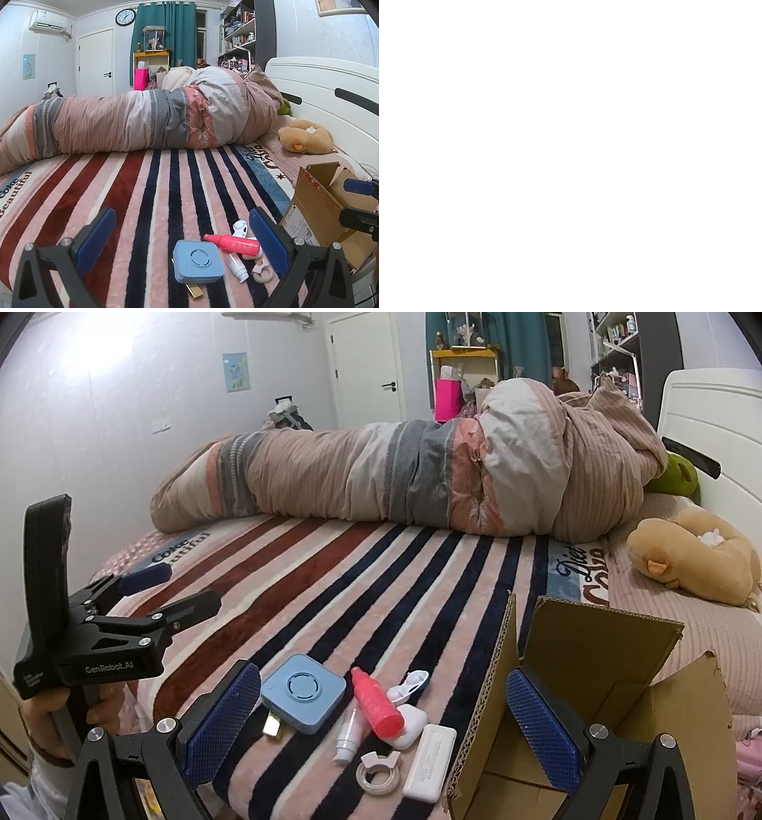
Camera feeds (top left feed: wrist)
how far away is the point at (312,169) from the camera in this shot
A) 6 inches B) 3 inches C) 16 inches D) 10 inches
D) 10 inches
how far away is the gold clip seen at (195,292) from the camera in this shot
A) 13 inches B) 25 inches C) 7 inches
C) 7 inches
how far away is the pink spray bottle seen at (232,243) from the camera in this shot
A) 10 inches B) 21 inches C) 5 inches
A) 10 inches
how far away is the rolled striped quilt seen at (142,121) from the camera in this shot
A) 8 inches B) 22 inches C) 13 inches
B) 22 inches
